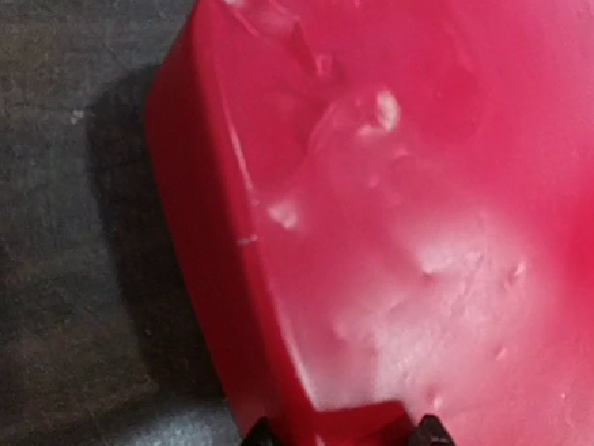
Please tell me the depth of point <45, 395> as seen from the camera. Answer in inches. The camera is 4.4 inches from point <45, 395>.
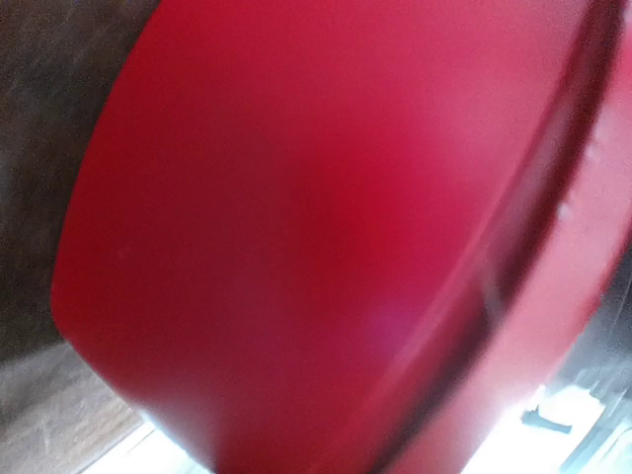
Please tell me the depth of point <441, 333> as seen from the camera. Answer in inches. The camera is 1.3 inches from point <441, 333>.
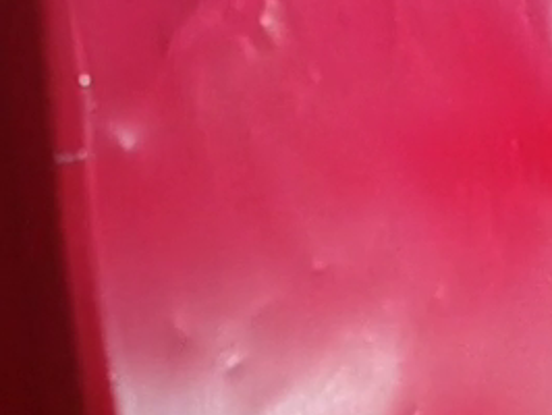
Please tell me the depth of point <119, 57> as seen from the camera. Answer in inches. The camera is 3.1 inches from point <119, 57>.
